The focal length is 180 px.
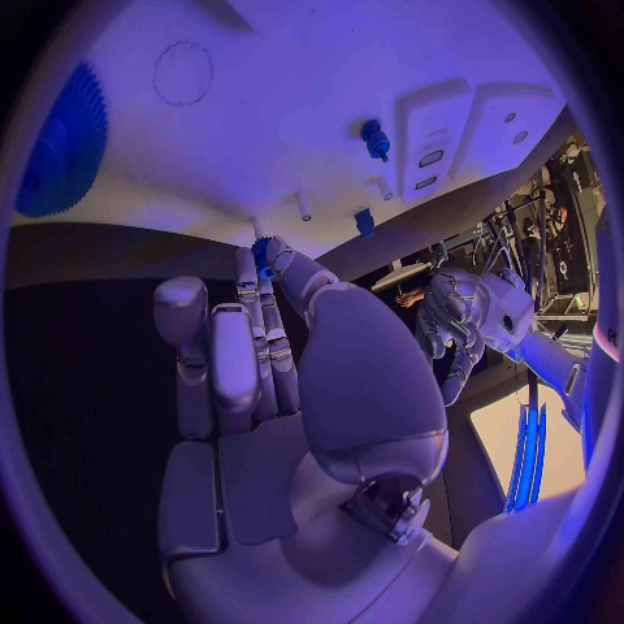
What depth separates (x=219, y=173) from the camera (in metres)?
0.082

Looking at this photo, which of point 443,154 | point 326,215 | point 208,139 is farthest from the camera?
point 326,215

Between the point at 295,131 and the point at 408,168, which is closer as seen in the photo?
the point at 295,131

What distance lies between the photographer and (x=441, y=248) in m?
1.080

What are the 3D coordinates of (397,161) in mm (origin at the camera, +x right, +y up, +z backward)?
(75, 100, -114)

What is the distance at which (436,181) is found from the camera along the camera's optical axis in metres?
0.133

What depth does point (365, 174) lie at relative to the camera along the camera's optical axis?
0.409ft

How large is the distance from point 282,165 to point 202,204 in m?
0.058

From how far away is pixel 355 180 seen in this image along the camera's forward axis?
0.128 meters

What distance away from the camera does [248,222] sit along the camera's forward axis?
138 millimetres

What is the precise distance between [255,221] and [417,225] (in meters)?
0.301

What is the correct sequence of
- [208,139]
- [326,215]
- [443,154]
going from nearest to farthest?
[208,139] → [443,154] → [326,215]

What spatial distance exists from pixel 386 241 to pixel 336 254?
11.8cm

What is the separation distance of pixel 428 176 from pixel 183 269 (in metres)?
0.270

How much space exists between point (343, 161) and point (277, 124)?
57 millimetres

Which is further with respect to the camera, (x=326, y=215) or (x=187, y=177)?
(x=326, y=215)

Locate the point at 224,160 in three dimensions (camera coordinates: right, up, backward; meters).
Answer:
(-0.045, 0.067, -0.076)

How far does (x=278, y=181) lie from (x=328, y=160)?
0.036 metres

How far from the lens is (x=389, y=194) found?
5.14 inches

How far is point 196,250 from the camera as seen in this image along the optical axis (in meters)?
0.150

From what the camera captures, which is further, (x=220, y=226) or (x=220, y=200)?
(x=220, y=226)

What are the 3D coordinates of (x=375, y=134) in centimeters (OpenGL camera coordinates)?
(4.0, 8.4, -7.8)

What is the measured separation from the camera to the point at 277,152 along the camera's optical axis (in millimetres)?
85
